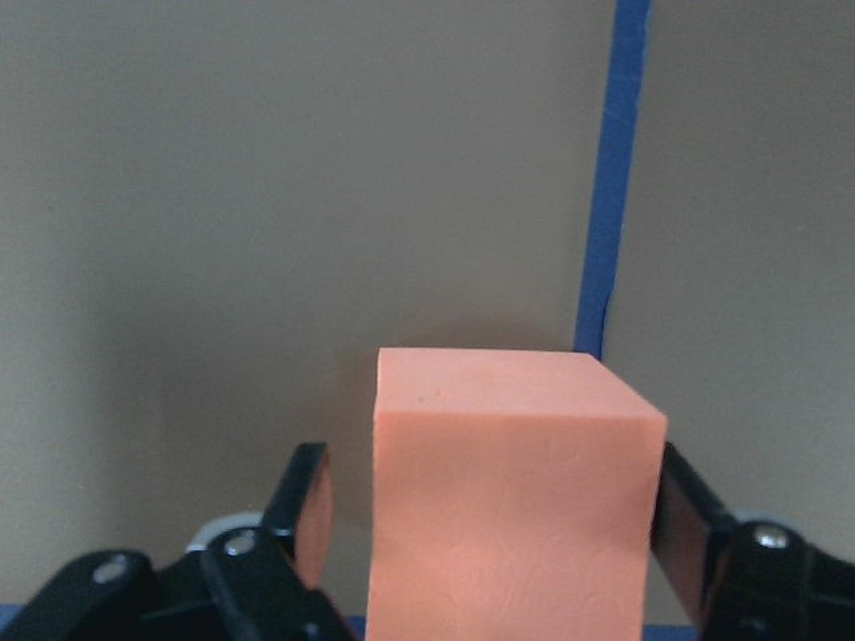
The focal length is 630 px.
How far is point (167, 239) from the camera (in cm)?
17.4
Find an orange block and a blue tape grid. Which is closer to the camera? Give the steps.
Orange block: at (517, 460), depth ≈ 12.8 cm
Blue tape grid: at (595, 263), depth ≈ 18.1 cm
Comparison: 12.8 < 18.1
Answer: orange block
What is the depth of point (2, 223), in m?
0.17
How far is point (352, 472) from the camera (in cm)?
18.8
